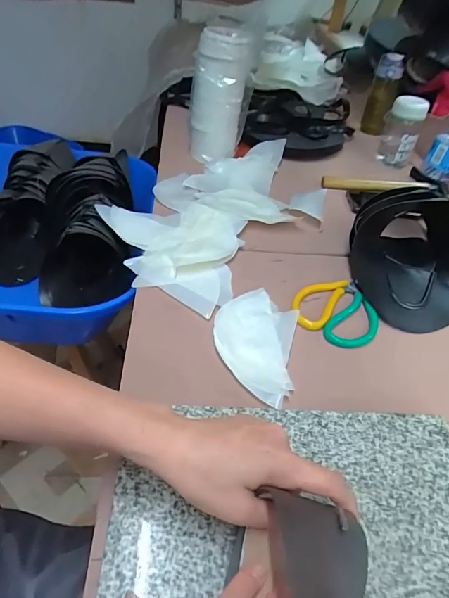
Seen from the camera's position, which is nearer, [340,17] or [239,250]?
[239,250]

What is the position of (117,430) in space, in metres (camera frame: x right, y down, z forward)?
(-0.071, 0.088, 0.265)

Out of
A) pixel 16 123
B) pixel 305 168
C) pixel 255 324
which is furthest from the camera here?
pixel 16 123

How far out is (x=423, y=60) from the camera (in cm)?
84.7

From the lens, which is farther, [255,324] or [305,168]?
[305,168]

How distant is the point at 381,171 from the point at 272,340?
57.1 centimetres

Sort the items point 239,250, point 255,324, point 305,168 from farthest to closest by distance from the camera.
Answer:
1. point 305,168
2. point 239,250
3. point 255,324

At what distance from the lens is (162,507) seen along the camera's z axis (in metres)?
0.29

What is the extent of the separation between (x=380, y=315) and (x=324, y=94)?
744 millimetres

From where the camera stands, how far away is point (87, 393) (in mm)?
284

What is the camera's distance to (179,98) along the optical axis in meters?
1.00

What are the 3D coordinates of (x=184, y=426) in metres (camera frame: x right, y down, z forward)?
(-0.028, 0.089, 0.278)

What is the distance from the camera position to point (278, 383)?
410mm

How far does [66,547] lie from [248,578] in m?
0.20

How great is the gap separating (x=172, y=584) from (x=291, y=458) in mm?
113

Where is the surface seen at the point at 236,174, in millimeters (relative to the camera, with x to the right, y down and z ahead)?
(22, -236, 757)

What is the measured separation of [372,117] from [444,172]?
0.30 m

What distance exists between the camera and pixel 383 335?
1.567 feet

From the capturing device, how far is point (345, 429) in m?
0.36

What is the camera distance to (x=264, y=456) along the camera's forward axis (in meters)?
0.27

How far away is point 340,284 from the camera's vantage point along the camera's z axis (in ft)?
1.76

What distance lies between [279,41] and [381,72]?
0.72 m

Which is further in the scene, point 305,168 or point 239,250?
point 305,168
